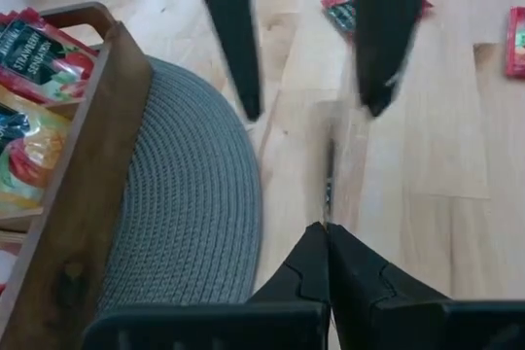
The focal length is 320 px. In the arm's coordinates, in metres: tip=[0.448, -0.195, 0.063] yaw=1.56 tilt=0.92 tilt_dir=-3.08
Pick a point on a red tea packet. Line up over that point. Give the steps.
Red tea packet: at (40, 62)
Spot straight below the gripper: (324, 281)
Gap right in the picture ≈ -0.174 m
Gap up in the picture ≈ 0.128 m
Picture right, in the arm's axes = (cos(yaw), sin(yaw)) = (cos(1.56), sin(1.56)) = (0.011, 1.000)
Picture up, in the arm's axes = (-sin(yaw), cos(yaw)) = (-1.000, 0.011)
Move = gap right * picture right + gap up * picture up = -0.174 * (0.011, 1.000) + 0.128 * (-1.000, 0.011) = (-0.130, -0.173) m
Goal = tip + move = (0.448, -0.195) + (-0.130, -0.173) = (0.318, -0.368) m
Distance to move = sqrt((-0.130)^2 + (-0.173)^2) = 0.216 m
Lined up before the move (within 0.02 m)? 0.216 >= 0.02, so no
